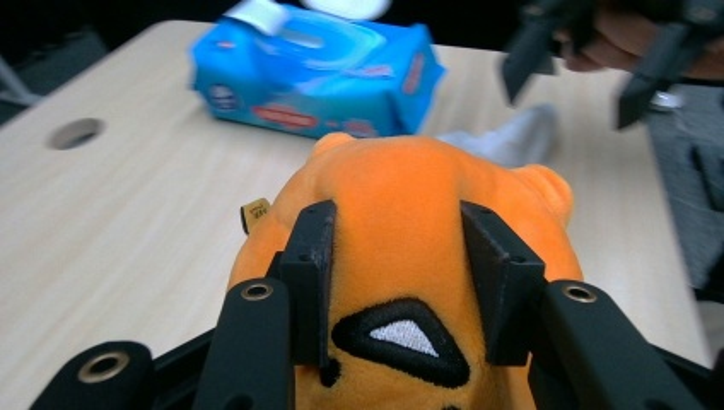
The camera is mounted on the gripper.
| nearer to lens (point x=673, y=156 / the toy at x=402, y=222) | toy at x=402, y=222 |
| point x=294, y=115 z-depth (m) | 0.313 |
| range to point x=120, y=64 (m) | 0.447 |
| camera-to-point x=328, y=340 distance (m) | 0.083 |
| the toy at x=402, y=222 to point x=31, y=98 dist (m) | 2.152 |
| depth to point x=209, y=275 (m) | 0.249 |
